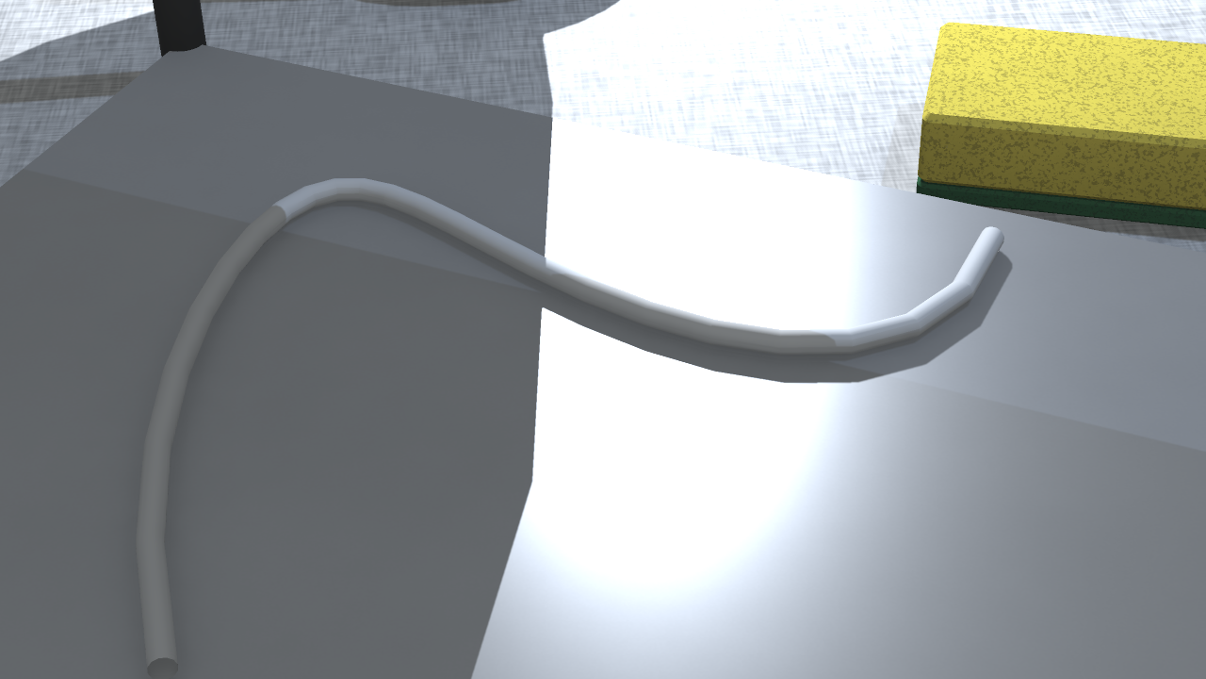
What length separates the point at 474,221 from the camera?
0.60 metres

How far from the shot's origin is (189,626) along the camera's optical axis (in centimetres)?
48.0

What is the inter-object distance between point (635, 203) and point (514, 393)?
98mm

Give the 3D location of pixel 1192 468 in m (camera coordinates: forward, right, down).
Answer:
(0.519, 0.146, 0.032)

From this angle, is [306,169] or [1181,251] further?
[306,169]

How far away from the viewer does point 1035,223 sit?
0.61 m

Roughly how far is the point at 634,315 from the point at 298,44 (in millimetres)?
227

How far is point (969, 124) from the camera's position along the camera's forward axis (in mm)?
629

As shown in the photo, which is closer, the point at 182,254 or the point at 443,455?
the point at 443,455

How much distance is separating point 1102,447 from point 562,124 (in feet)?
0.71

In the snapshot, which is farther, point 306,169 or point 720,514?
point 306,169

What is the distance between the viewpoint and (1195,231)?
0.63 metres

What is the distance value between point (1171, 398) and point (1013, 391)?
4.1 centimetres

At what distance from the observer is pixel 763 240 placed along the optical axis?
1.985 feet

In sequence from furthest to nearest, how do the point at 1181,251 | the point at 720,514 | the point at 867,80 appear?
the point at 867,80
the point at 1181,251
the point at 720,514

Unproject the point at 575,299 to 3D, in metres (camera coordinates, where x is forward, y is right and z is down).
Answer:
(0.583, -0.008, -0.011)

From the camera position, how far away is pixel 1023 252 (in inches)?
23.53

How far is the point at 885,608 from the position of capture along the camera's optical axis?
48.0cm

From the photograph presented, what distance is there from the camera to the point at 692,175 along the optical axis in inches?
24.97

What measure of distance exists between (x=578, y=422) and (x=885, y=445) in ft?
0.26

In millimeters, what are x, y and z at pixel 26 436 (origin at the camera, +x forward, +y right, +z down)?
(538, -148, 25)

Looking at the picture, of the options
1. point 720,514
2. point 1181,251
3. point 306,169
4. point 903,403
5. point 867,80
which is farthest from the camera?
point 867,80

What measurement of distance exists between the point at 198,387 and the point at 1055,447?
223mm
